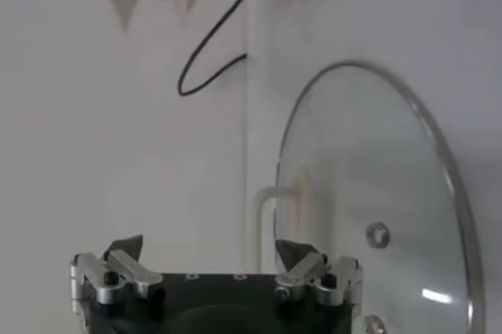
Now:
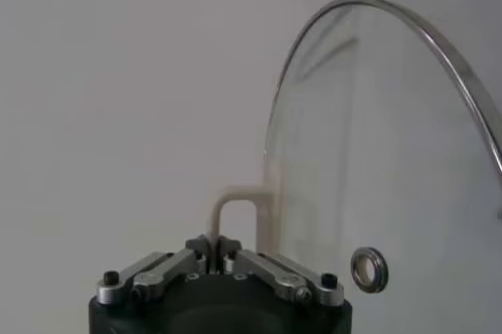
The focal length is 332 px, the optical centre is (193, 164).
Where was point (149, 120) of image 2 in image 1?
[60, 133]
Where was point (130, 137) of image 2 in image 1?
[44, 149]
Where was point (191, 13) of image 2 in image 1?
[93, 40]
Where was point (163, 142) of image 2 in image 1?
[74, 152]
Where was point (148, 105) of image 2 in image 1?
[58, 120]
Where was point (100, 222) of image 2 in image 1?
[20, 226]
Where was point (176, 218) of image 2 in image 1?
[89, 219]
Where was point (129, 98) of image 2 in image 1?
[41, 114]
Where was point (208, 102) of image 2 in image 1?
[112, 115]
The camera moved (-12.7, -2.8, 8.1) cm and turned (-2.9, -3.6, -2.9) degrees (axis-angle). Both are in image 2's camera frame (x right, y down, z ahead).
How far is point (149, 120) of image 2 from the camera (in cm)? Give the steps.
In image 1: (60, 133)
Lens distortion: small
Corrected for the turn = (60, 133) rotated by (2.9, 3.6, 2.9) degrees = (85, 111)
Parallax in x = 85 - 149 = -64 px
Pixels from centre = 85 - 193 = -108 px
Depth = (focal length * move right - pixels from centre * move ahead) / parallax = (332 * (-12.7) - (-108) * 8.1) / (-64) = (-4216.4 - (-874.8)) / (-64) = -3341.6 / (-64) = 52.2 cm
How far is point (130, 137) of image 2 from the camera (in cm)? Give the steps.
In image 1: (44, 149)
Lens distortion: small
Corrected for the turn = (44, 149) rotated by (2.9, 3.6, 2.9) degrees = (69, 126)
Parallax in x = 69 - 130 = -61 px
Pixels from centre = 69 - 193 = -124 px
Depth = (focal length * move right - pixels from centre * move ahead) / parallax = (332 * (-12.7) - (-124) * 8.1) / (-61) = (-4216.4 - (-1004.4)) / (-61) = -3212 / (-61) = 52.7 cm
